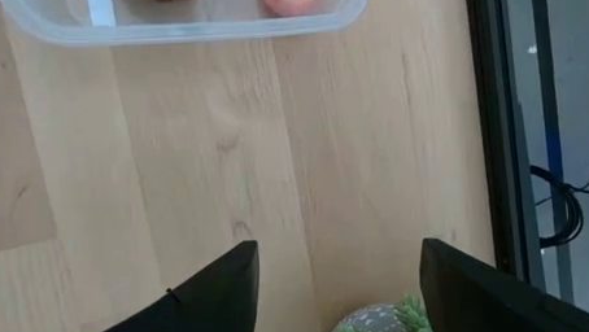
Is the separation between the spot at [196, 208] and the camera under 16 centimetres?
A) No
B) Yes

A

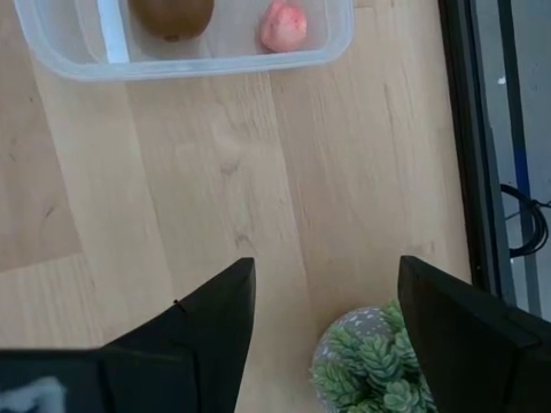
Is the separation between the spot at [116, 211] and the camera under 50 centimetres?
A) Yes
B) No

A

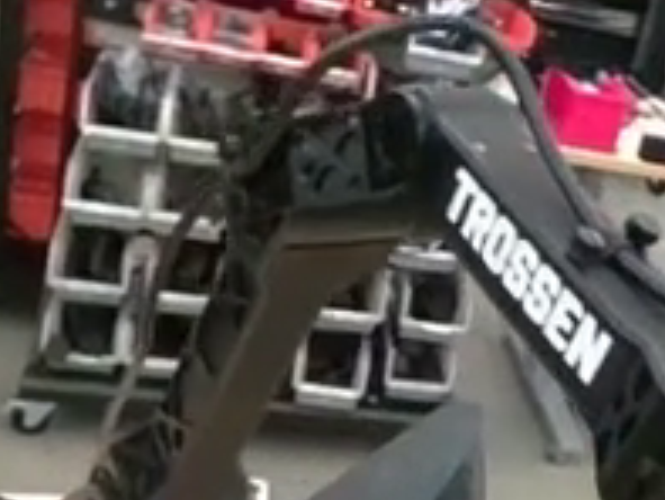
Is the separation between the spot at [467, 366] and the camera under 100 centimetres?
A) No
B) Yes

A

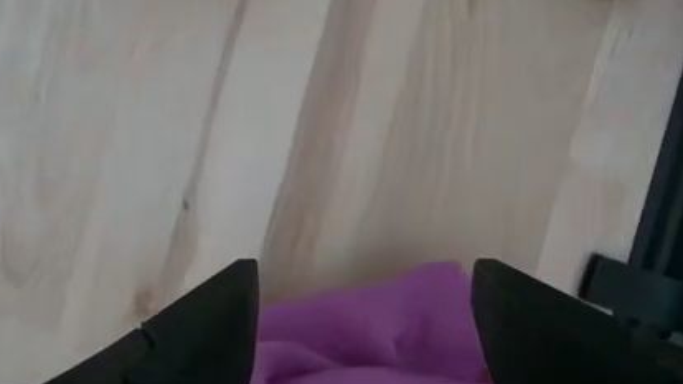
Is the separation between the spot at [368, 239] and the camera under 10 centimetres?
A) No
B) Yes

A

